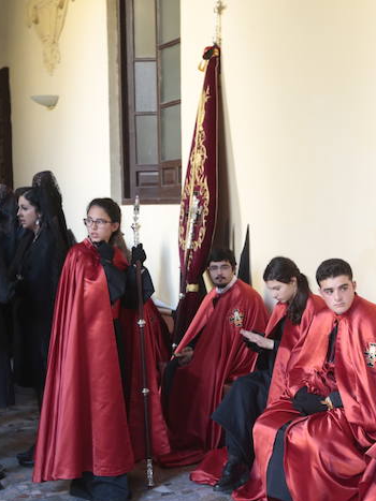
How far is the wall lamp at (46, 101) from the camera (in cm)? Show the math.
Endpoints: (31, 99), (59, 98)
Real size ~ 29.5 cm
Size in the image = sqrt((59 - 31)**2 + (99 - 98)**2) = 28 px
Focal length ~ 810 px
Depth = focal length * real size / size in the image = 810 * 29.5 / 28 = 853.4 cm
